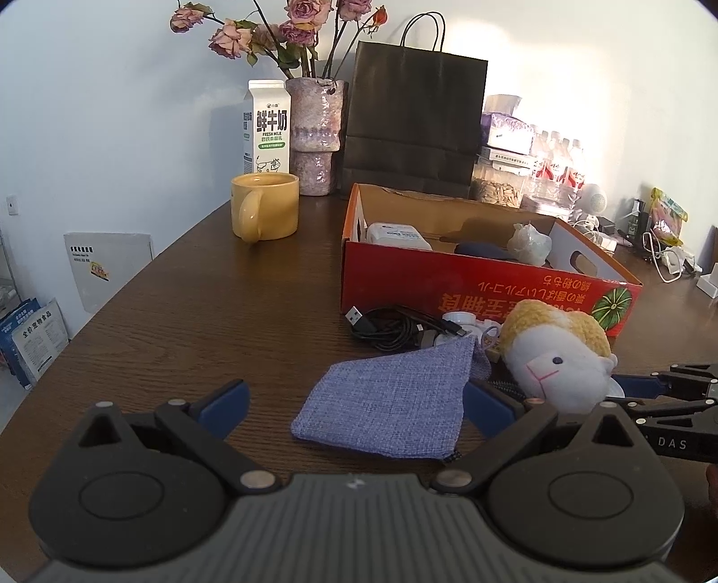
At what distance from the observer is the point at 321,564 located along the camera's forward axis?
0.04 metres

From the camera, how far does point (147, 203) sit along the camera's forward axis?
774mm

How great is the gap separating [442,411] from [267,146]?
53.9cm

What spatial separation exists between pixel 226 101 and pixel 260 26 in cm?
21.2

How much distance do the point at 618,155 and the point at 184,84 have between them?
1130 millimetres

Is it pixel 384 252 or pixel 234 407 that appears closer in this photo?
pixel 234 407

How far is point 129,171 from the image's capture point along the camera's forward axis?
2.373ft

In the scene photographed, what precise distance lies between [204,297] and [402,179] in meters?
0.46

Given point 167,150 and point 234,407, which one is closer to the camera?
point 234,407

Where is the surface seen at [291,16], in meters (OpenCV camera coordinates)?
(-0.105, -0.452, 0.385)

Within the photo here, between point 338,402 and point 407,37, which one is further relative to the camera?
point 407,37

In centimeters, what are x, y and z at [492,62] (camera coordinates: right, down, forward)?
(30.2, -52.9, 56.4)

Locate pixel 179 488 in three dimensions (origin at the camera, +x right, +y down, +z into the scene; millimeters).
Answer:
(-34, 36, 50)

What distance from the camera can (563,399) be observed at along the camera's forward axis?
15.9 cm

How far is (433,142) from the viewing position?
579 mm

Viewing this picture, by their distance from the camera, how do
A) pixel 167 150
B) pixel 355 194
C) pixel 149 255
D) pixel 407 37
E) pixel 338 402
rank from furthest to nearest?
pixel 149 255, pixel 167 150, pixel 407 37, pixel 355 194, pixel 338 402

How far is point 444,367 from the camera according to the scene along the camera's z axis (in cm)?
21.0

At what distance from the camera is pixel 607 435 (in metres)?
0.07

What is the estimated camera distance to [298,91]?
529mm

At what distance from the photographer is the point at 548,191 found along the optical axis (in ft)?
2.19

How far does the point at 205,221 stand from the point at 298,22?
362 millimetres

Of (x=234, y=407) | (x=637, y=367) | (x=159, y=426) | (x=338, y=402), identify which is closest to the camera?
(x=159, y=426)

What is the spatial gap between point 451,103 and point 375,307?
477 millimetres
